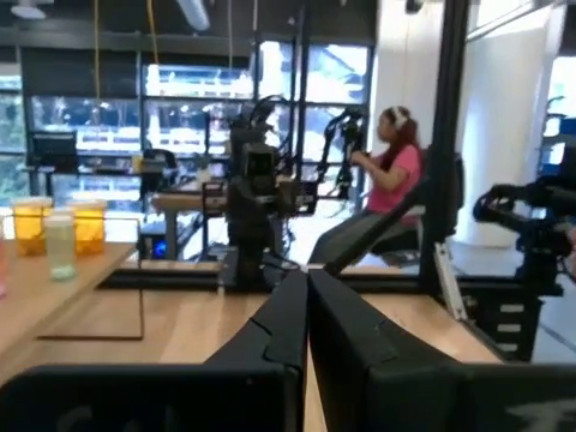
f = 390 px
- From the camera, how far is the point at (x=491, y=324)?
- 80.6 cm.
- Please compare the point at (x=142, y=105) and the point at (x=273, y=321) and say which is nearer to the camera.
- The point at (x=273, y=321).
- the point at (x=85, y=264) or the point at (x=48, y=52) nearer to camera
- The point at (x=85, y=264).
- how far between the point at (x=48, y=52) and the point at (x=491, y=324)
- 468.0 cm.
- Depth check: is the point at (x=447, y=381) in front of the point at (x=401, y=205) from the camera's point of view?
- Yes.
